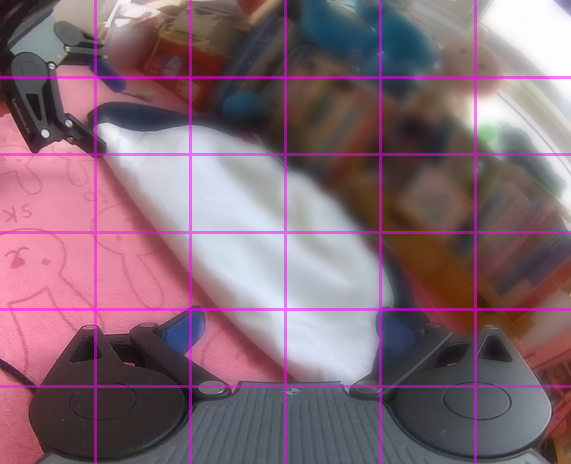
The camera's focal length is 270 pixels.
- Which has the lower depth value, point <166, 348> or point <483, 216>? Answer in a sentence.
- Of point <166, 348> and point <483, 216>, the lower depth value goes to point <166, 348>.
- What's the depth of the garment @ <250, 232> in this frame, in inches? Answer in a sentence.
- The camera's distance to the garment @ <250, 232> comes out to 8.4 in.
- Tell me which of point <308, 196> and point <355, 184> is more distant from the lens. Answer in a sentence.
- Of point <308, 196> and point <355, 184>, the more distant from the viewpoint is point <355, 184>.
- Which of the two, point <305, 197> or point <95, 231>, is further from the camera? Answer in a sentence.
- Seen from the camera, of point <305, 197> and point <95, 231> the further one is point <305, 197>.
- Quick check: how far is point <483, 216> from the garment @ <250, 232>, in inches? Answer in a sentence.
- The distance separating point <483, 216> and the garment @ <250, 232> is roughly 17.0 in.
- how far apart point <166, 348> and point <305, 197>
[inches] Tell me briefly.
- Point <166, 348> and point <305, 197> sit about 9.0 in from each other.
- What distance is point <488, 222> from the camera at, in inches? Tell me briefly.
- Measured from the camera, point <488, 222> is 15.3 in away.
